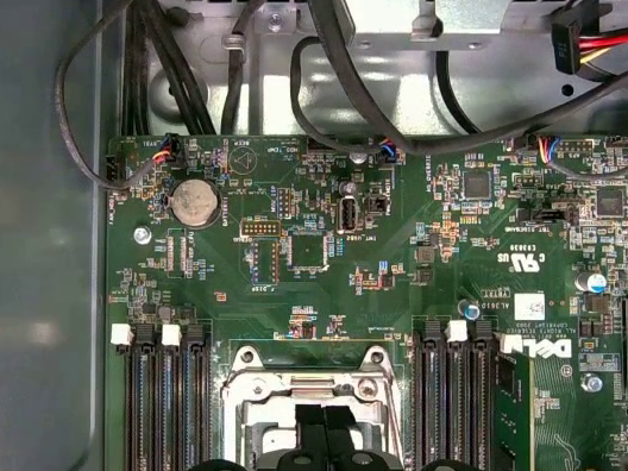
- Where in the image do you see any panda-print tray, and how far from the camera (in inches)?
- I don't see the panda-print tray anywhere in the frame.
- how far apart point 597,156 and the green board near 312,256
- The real-world distance between point 597,156 and the green board near 312,256 is approximately 5.2 inches.
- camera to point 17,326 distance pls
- Point 17,326 has a depth from the camera of 5.6 inches.
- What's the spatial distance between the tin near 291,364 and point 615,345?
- I can't answer that: there isn't a tin in the photo.
